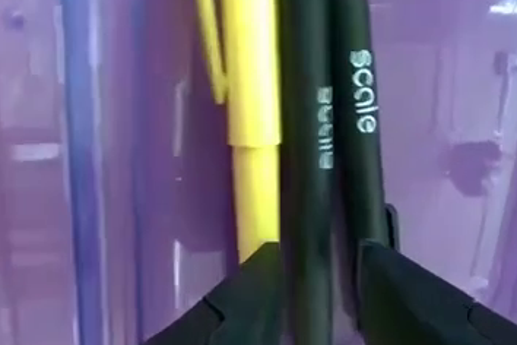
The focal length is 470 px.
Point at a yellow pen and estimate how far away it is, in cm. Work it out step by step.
Location: (249, 85)
Edges: (210, 86), (278, 83)
Size in the image = √((278 − 210)² + (86 − 83)²) = 68 px
Real size ≈ 1.4 cm
Distance from the camera = focal length × real size / size in the image = 470 × 1.4 / 68 = 9.7 cm
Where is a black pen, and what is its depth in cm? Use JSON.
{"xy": [304, 203], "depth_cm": 10.1}
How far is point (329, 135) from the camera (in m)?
0.099
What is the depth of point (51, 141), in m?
0.095
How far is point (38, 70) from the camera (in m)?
0.090
